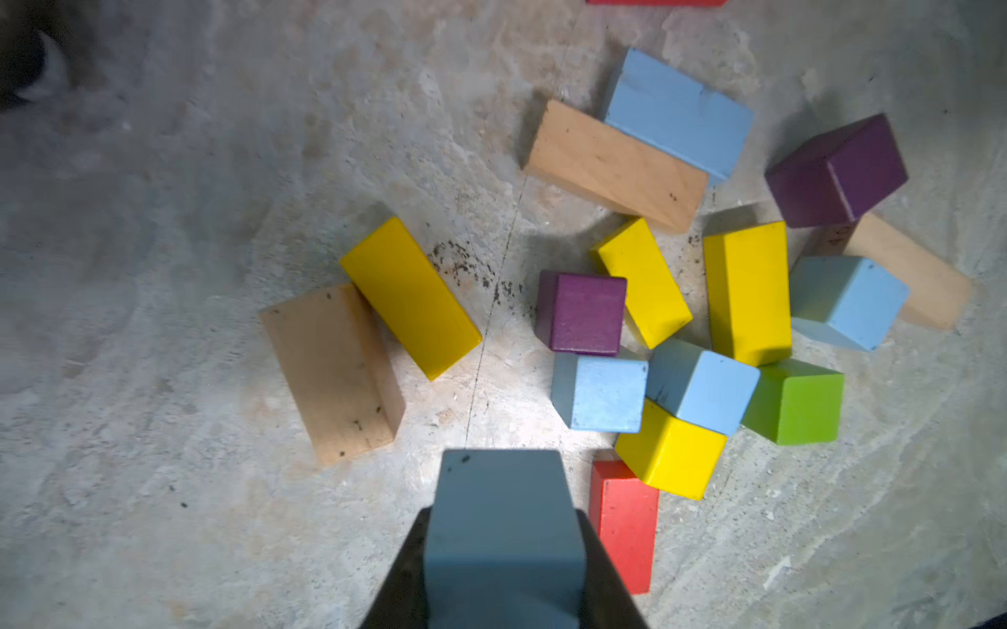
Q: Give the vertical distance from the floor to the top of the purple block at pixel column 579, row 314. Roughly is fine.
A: 3 centimeters
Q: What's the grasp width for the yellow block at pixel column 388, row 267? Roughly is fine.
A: 3 centimeters
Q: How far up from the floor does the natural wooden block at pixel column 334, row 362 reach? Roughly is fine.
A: 3 centimeters
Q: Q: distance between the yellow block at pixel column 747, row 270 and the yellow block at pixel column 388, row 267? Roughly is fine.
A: 16 centimeters
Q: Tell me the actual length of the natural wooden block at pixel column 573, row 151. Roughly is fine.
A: 7 centimeters
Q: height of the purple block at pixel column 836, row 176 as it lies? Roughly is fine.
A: 3 centimeters
